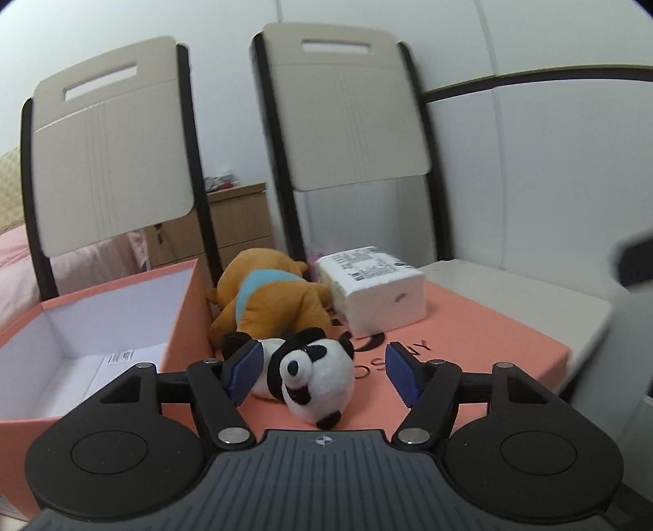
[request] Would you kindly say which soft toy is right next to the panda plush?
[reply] A brown plush toy with a blue band is right next to the panda.
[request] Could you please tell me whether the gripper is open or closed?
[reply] It is open.
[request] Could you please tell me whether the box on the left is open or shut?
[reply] The box on the left is open.
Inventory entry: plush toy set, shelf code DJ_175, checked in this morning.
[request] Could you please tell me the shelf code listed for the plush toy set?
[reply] DJ_175
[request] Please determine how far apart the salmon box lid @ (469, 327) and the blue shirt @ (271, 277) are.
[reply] roughly 21.2 cm
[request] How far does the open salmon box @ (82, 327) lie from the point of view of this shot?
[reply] roughly 36.8 cm
